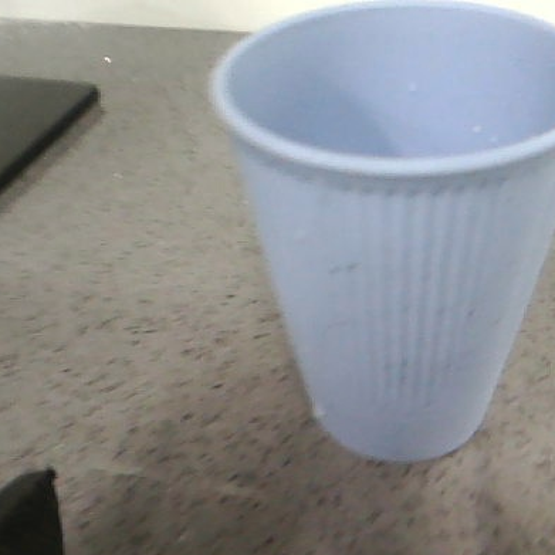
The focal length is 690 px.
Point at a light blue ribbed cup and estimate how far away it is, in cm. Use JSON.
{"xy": [409, 134], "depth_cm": 17.5}
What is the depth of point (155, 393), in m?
0.227
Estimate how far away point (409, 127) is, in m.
0.174
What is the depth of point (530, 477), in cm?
19.7
